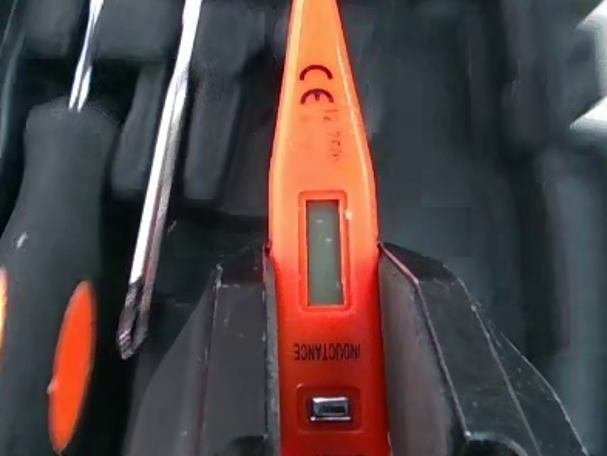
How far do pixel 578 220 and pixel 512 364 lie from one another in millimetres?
69

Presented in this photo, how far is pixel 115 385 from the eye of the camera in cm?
11.6

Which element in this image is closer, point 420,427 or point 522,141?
point 420,427

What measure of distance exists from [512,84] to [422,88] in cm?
2.0

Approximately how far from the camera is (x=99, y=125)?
12.4 cm

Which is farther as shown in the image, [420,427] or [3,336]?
[3,336]

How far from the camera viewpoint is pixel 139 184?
0.122 metres

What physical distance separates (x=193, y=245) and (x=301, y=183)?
4.4 cm

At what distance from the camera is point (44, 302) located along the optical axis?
0.356 ft

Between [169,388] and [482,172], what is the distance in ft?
0.334

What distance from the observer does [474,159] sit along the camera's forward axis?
0.145m

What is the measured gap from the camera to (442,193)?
0.461 ft

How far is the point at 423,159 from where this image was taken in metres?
0.144

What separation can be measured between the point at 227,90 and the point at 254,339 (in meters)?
0.075

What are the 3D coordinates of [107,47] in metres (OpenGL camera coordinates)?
(-0.042, 0.039, -0.131)

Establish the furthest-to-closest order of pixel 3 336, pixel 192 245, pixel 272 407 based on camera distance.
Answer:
pixel 192 245 → pixel 3 336 → pixel 272 407

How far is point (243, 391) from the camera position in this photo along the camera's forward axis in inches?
2.43

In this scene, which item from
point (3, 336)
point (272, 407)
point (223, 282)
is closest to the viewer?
point (272, 407)

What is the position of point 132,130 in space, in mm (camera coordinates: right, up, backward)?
(-35, 20, -125)

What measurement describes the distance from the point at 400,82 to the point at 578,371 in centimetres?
7.6

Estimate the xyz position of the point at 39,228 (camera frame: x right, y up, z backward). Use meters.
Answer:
(-0.050, 0.000, -0.114)

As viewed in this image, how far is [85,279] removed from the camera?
11.4 cm

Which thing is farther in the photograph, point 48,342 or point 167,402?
point 48,342
